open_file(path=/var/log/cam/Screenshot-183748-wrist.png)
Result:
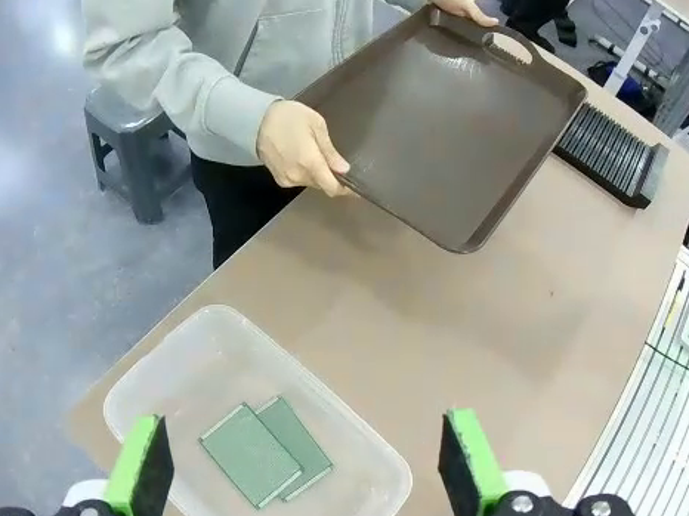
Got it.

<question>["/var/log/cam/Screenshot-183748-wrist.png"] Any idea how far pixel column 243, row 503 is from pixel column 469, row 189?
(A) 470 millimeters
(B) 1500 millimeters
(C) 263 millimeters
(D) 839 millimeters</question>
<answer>(A) 470 millimeters</answer>
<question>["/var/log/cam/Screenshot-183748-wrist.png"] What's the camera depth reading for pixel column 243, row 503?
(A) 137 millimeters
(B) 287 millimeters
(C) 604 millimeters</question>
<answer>(C) 604 millimeters</answer>
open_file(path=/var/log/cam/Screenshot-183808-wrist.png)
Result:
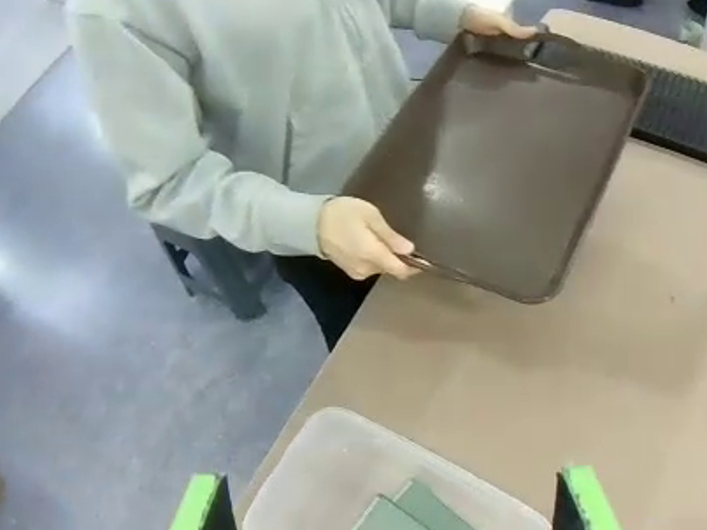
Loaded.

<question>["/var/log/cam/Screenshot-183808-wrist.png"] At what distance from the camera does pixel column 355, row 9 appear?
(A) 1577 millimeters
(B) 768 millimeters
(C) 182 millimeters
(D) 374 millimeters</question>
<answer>(B) 768 millimeters</answer>
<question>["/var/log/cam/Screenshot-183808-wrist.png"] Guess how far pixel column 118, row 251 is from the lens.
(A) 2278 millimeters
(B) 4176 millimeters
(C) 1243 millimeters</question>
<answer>(A) 2278 millimeters</answer>
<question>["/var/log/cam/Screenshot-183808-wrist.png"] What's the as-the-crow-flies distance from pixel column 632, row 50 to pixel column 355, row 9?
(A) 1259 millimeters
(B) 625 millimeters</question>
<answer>(B) 625 millimeters</answer>
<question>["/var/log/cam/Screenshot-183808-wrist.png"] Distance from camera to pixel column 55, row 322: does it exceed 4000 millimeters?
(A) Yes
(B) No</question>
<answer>(B) No</answer>
